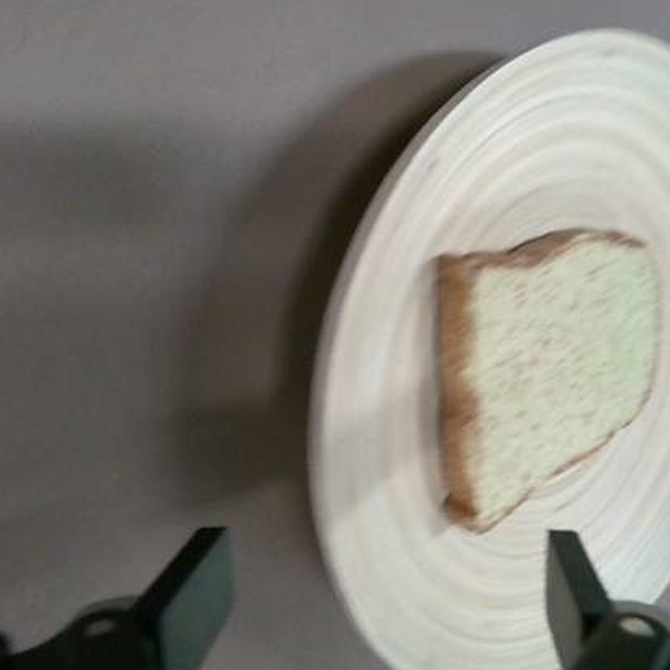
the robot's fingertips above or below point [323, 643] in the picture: above
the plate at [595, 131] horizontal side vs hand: right
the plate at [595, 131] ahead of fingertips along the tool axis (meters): 0.13
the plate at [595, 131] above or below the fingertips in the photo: above
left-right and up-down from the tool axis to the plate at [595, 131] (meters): right by 0.08; up by 0.14
